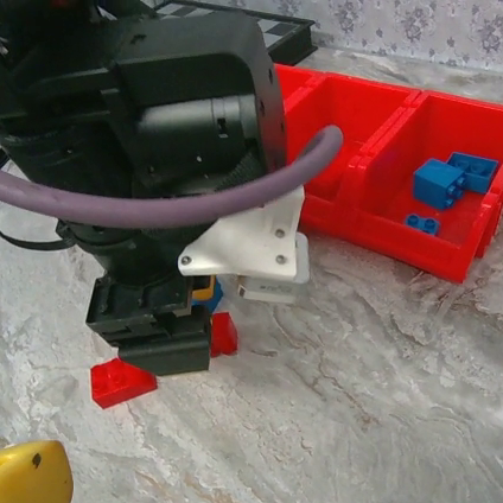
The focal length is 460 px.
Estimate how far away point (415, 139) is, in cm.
47.4
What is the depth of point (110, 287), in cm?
27.4
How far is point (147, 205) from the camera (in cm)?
14.1
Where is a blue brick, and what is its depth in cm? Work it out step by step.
Position in the image: (438, 180)
Edges: (414, 174), (462, 195)
Size in the image = √((462 − 414)² + (195 − 174)²) = 52 px
True size ≈ 5.2 cm
Depth = focal length × true size ÷ size in the image = 460 × 5.2 ÷ 52 = 46.0 cm
